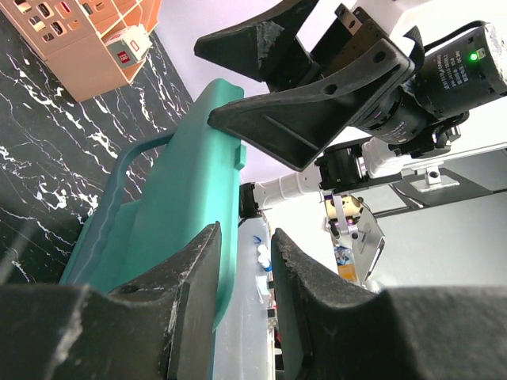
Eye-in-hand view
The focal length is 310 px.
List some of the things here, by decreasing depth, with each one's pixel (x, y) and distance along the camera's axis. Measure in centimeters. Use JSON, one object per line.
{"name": "small white box", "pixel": [129, 46], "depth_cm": 38.3}
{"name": "orange plastic basket", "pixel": [70, 36], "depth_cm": 37.6}

